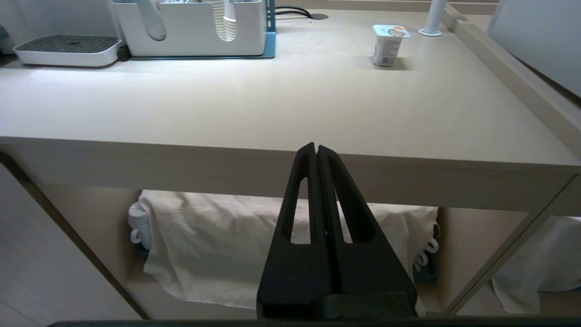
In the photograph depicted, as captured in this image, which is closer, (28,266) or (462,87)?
(462,87)

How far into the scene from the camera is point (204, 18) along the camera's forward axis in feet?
1.850

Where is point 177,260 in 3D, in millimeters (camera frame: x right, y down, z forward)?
(-286, 236, 767)

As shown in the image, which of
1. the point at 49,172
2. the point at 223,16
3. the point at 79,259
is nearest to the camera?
the point at 49,172

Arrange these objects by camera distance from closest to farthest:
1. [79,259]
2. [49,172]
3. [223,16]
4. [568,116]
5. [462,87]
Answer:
[568,116] < [49,172] < [462,87] < [223,16] < [79,259]

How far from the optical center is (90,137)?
414 mm

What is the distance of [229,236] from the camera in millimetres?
738

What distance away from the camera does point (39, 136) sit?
1.355 ft

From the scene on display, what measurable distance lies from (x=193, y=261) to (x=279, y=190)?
45.5 centimetres

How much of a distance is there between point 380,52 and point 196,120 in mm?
371

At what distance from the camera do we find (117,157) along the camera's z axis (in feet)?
1.402

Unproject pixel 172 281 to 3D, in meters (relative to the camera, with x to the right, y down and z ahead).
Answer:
(-0.301, 0.292, 0.768)

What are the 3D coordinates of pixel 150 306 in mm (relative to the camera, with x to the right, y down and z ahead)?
(-393, 395, 848)

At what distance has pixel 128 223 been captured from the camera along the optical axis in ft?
2.513

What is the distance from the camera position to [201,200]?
73.9 cm

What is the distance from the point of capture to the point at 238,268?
76.4 centimetres

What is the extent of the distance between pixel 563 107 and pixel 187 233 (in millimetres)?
761

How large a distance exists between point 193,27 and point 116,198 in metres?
0.438

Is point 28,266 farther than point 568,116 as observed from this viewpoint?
Yes

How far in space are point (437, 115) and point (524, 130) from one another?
0.391ft

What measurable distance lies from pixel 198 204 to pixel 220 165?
35.6 centimetres

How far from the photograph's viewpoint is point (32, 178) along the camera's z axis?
1.591 ft
